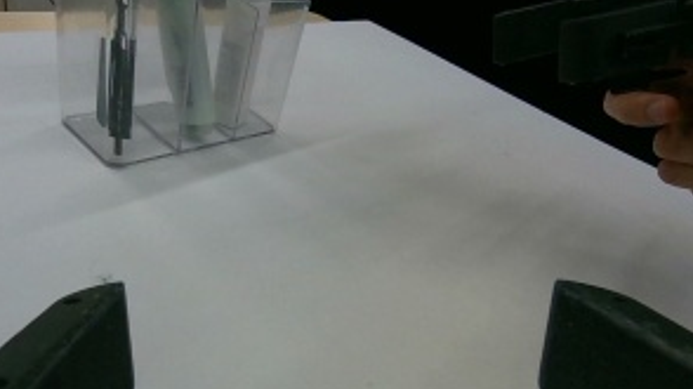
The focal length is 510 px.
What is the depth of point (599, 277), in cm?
31.8
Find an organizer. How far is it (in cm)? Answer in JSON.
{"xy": [177, 55], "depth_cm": 25.4}
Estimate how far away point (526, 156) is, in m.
0.440
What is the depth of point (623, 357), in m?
0.078
